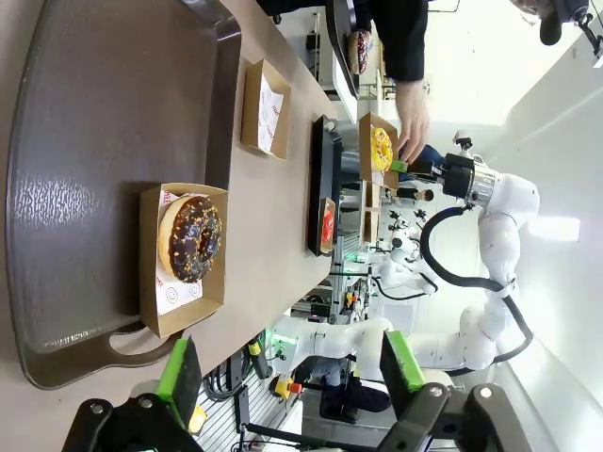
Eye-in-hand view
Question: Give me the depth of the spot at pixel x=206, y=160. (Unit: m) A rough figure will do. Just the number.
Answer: 0.4

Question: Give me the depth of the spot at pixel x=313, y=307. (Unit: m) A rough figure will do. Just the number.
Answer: 2.7

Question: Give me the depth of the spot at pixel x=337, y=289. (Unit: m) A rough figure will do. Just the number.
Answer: 2.6

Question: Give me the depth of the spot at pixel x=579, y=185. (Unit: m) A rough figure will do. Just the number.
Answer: 2.2

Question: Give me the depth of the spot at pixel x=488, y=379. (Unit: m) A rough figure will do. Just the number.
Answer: 3.5

